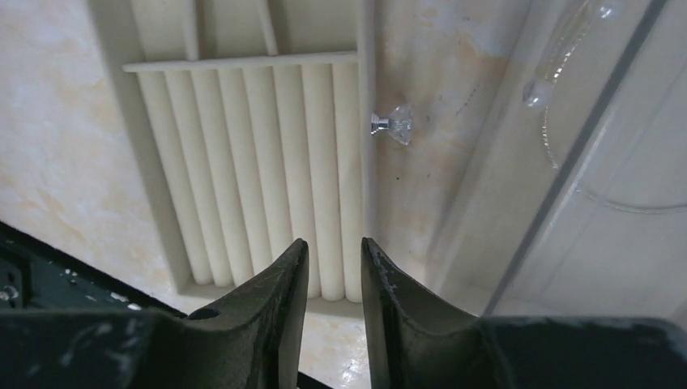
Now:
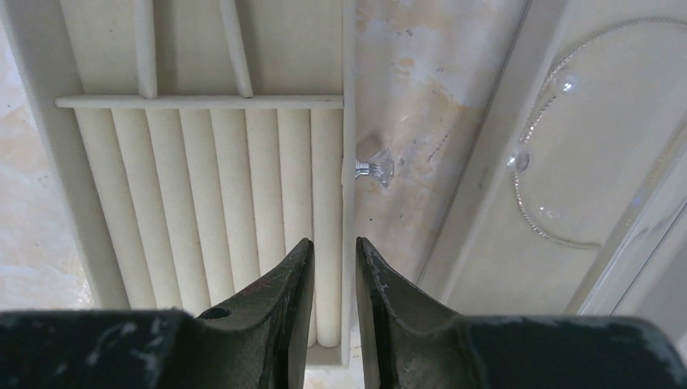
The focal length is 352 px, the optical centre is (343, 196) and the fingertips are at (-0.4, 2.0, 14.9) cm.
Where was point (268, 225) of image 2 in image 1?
[297, 180]
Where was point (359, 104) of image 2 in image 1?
[382, 59]
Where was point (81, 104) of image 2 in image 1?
[141, 69]
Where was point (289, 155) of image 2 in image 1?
[313, 111]
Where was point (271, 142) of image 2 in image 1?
[297, 98]
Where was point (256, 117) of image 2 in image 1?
[282, 74]
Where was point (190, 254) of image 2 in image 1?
[232, 205]
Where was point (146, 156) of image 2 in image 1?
[193, 115]
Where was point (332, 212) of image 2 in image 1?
[355, 169]
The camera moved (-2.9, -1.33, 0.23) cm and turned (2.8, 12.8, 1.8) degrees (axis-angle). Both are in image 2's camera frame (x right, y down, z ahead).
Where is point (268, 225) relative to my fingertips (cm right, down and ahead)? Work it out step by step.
In image 1: (297, 180)
Lens distortion: small
Corrected for the turn = (297, 180) rotated by (-2.8, -12.8, -1.8) degrees = (213, 200)
Shift in x = 213 − 268 = -55 px
Pixels from centre = 213 − 343 = -130 px
Depth = (focal length × move right − pixels from centre × move ahead) ÷ shift = (352 × (-2.9) − (-130) × 0.23) ÷ (-55) = (-1020.8 − (-29.9)) ÷ (-55) = -990.9 ÷ (-55) = 18.0 cm
Right of the camera = (x − centre x) × depth ÷ focal length = (268 − 343) × 18.0 ÷ 352 = -3.8 cm
Down from the camera = (y − centre y) × depth ÷ focal length = (225 − 196) × 18.0 ÷ 352 = 1.5 cm
From the fingertips = (right, down, depth) − fingertips = (-3.8, 1.5, 18.0) − (-0.4, 2.0, 14.9) = (-3.4, -0.5, 3.1) cm
Would the fingertips close on that exact spot? no
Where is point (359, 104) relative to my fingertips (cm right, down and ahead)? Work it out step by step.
In image 1: (382, 59)
Lens distortion: small
Corrected for the turn = (382, 59) rotated by (-2.8, -12.8, -1.8) degrees = (299, 78)
Shift in x = 299 − 359 = -60 px
Pixels from centre = 299 − 343 = -44 px
Depth = (focal length × move right − pixels from centre × move ahead) ÷ shift = (352 × (-2.9) − (-44) × 0.23) ÷ (-60) = (-1020.8 − (-10.12)) ÷ (-60) = -1010.68 ÷ (-60) = 16.8 cm
Right of the camera = (x − centre x) × depth ÷ focal length = (359 − 343) × 16.8 ÷ 352 = 0.8 cm
Down from the camera = (y − centre y) × depth ÷ focal length = (104 − 196) × 16.8 ÷ 352 = -4.4 cm
From the fingertips = (right, down, depth) − fingertips = (0.8, -4.4, 16.8) − (-0.4, 2.0, 14.9) = (1.2, -6.4, 1.9) cm
Would the fingertips close on that exact spot? no
